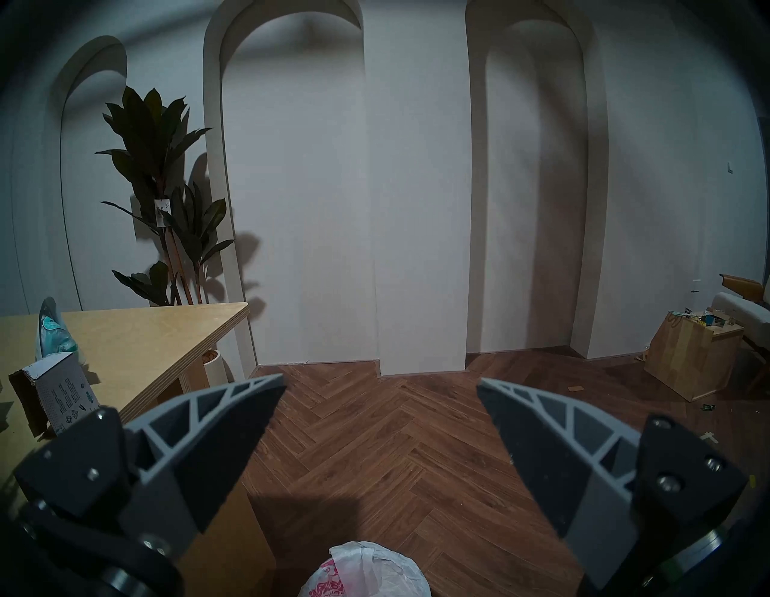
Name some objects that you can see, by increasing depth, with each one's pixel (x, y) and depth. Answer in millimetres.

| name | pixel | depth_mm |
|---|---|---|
| white plastic bag | [354, 569] | 514 |
| green potted plant | [149, 131] | 1034 |

